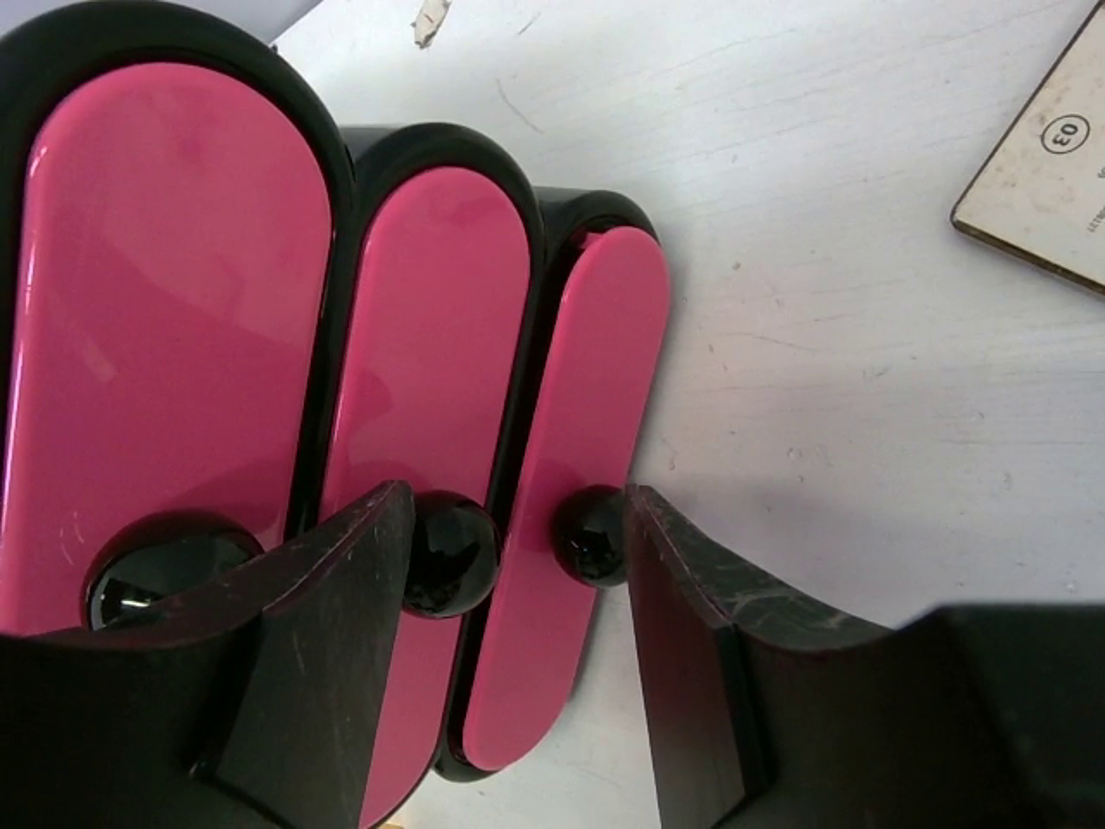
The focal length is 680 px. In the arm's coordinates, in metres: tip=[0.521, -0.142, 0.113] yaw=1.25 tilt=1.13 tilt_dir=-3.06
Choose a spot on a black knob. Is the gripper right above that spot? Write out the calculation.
Black knob: pixel (589, 539)
Spot straight below the gripper: (708, 493)
Error right in the image ~ -0.018 m
Error up in the image ~ -0.013 m
Image right, in the arm's axes = (cos(yaw), sin(yaw)) = (cos(1.25), sin(1.25)) = (0.315, 0.949)
Image up, in the arm's axes = (-sin(yaw), cos(yaw)) = (-0.949, 0.315)
Move = error right * image right + error up * image up = -0.018 * (0.315, 0.949) + (-0.013) * (-0.949, 0.315) = (0.007, -0.021) m
Goal = tip + move = (0.521, -0.142) + (0.007, -0.021) = (0.528, -0.163) m
Length of the move = sqrt(0.007**2 + (-0.021)**2) = 0.022 m
Lined up (within 0.02 m)? 0.022 >= 0.02, so no
